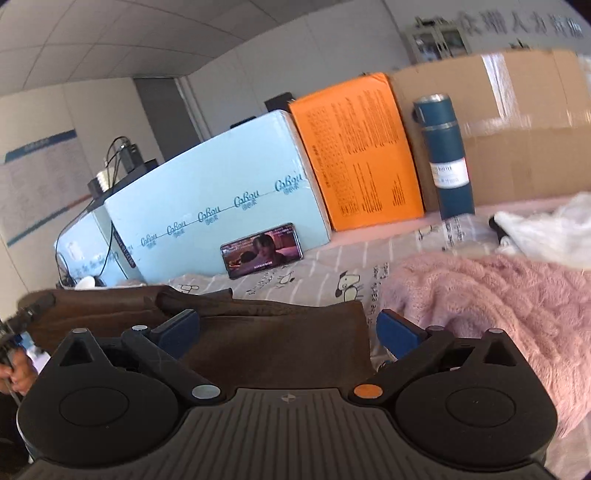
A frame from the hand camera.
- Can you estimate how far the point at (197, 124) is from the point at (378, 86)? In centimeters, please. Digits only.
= 431.9
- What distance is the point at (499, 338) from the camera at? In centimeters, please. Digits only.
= 6.9
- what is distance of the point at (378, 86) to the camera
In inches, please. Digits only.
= 16.1
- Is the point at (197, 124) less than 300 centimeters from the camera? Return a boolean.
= False
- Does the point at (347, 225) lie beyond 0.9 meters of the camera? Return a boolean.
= False
